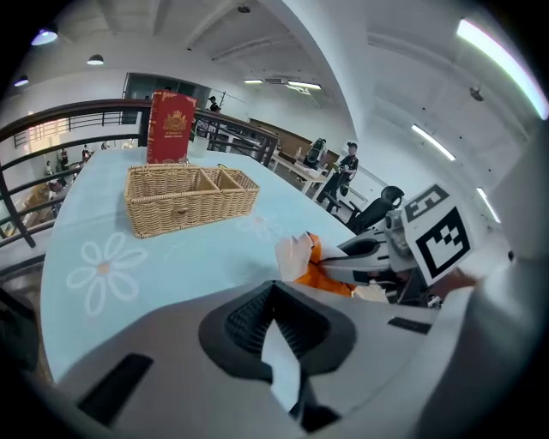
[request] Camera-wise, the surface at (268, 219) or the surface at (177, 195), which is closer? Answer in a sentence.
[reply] Of the surface at (268, 219) and the surface at (177, 195), nearest the camera position is the surface at (177, 195).
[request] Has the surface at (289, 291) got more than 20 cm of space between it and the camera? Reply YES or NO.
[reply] NO
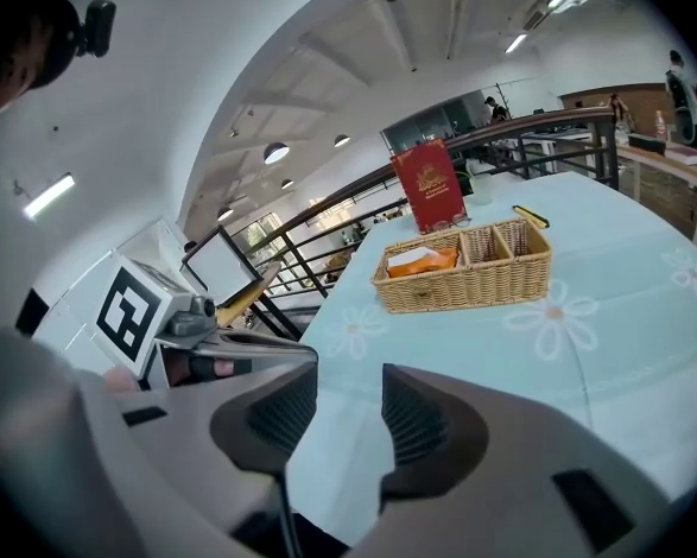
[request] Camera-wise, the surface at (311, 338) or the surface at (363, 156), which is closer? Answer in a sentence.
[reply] Of the surface at (311, 338) and the surface at (363, 156), nearest the camera position is the surface at (311, 338).
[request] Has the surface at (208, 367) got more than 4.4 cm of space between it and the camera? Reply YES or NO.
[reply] YES
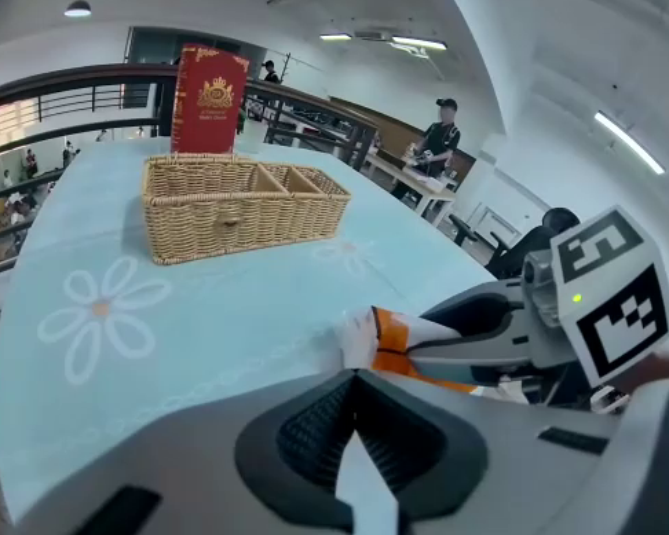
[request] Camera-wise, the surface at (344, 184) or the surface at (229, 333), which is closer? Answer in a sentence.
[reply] Of the surface at (344, 184) and the surface at (229, 333), nearest the camera position is the surface at (229, 333).
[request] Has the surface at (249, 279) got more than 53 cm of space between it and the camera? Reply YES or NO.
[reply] NO
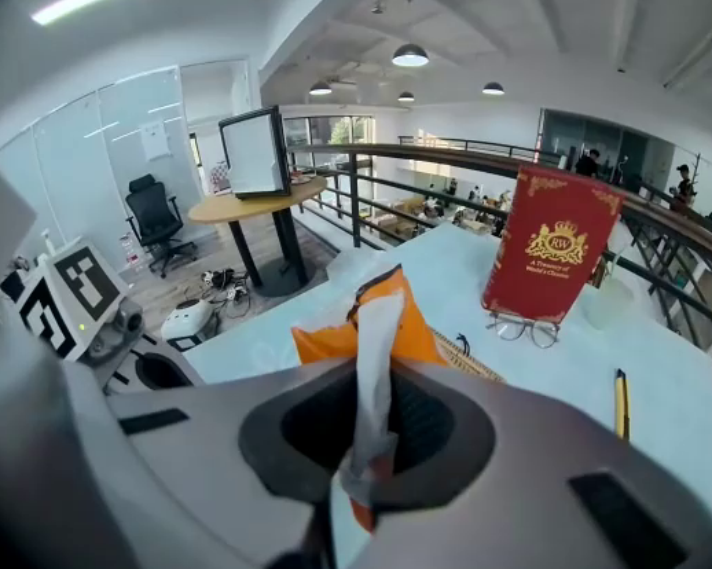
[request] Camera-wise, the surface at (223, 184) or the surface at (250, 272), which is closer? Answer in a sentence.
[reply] Of the surface at (223, 184) and the surface at (250, 272), nearest the camera position is the surface at (250, 272).
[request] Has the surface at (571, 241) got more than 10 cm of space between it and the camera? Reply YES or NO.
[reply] YES
